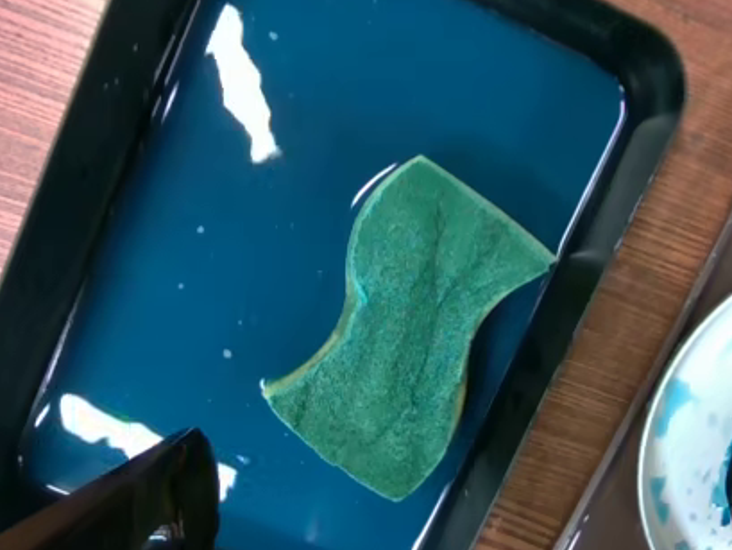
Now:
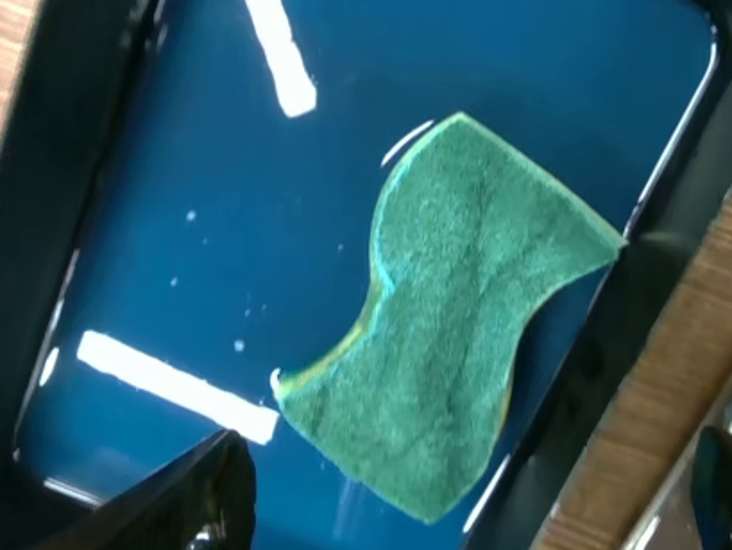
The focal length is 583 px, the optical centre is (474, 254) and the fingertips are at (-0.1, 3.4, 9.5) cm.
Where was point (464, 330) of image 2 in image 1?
[425, 333]
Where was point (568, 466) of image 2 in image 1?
[513, 447]
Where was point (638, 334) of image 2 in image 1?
[567, 333]
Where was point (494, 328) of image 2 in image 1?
[450, 331]
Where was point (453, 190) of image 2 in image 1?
[415, 216]
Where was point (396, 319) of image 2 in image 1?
[368, 325]
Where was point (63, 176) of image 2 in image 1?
[83, 210]
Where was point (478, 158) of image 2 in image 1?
[435, 191]
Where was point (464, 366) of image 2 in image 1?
[425, 364]
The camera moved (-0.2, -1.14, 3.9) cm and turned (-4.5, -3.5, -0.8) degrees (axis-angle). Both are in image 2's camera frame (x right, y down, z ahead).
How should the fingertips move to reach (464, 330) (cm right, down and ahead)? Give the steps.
Match in image 1: (425, 333)
Lens distortion: small
Corrected for the turn = (425, 333) rotated by (4.5, 3.5, 0.8) degrees = (460, 286)
Parallax in y = 286 - 330 = -44 px
Pixels from centre = 286 - 254 = 32 px
Depth = (focal length * move down - pixels from centre * move ahead) / parallax = (583 * (-1.14) - 32 * 3.9) / (-44) = (-664.62 - 124.8) / (-44) = -789.42 / (-44) = 17.9 cm
Right of the camera = (x - centre x) * depth / focal length = (464 - 474) * 17.9 / 583 = -0.3 cm
Down from the camera = (y - centre y) * depth / focal length = (330 - 254) * 17.9 / 583 = 2.3 cm
Offset = (right, down, depth) - fingertips = (-0.3, 2.3, 17.9) - (-0.1, 3.4, 9.5) = (-0.2, -1.1, 8.4) cm
Between the fingers? no
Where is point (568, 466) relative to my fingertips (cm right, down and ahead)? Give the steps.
Match in image 1: (513, 447)
Lens distortion: small
Corrected for the turn = (513, 447) rotated by (4.5, 3.5, 0.8) degrees = (545, 399)
Parallax in y = 399 - 466 = -67 px
Pixels from centre = 399 - 254 = 145 px
Depth = (focal length * move down - pixels from centre * move ahead) / parallax = (583 * (-1.14) - 145 * 3.9) / (-67) = (-664.62 - 565.5) / (-67) = -1230.12 / (-67) = 18.4 cm
Right of the camera = (x - centre x) * depth / focal length = (568 - 474) * 18.4 / 583 = 3.0 cm
Down from the camera = (y - centre y) * depth / focal length = (466 - 254) * 18.4 / 583 = 6.7 cm
Offset = (right, down, depth) - fingertips = (3.0, 6.7, 18.4) - (-0.1, 3.4, 9.5) = (3.1, 3.3, 8.9) cm
Between the fingers? no
